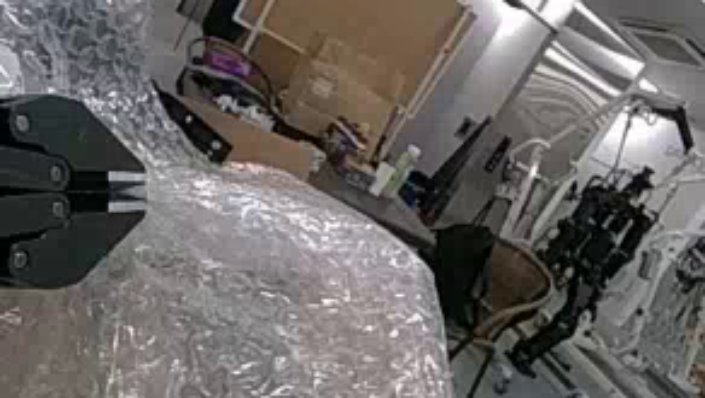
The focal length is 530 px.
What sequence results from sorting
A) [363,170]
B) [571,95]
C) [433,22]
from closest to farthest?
[363,170], [433,22], [571,95]

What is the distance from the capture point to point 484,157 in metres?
4.781

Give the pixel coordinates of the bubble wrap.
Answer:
[281, 322]

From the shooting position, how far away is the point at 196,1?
5.471 metres

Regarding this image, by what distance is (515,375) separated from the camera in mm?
3109

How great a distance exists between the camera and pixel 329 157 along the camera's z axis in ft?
5.503

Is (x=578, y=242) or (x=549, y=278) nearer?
(x=549, y=278)

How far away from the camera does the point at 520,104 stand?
4.705m

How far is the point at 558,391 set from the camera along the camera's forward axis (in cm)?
319.2

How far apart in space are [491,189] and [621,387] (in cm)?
192.5

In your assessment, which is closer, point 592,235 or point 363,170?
point 363,170

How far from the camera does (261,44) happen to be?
332.6 cm

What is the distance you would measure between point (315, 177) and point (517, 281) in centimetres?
110.5

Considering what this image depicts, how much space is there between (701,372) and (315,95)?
5553 mm

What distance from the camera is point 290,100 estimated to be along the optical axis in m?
1.827

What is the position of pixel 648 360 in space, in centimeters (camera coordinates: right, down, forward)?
(266.0, 145.4, 469.6)

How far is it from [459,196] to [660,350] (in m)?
2.264

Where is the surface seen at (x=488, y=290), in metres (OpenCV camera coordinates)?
(0.556, 0.373, 2.140)
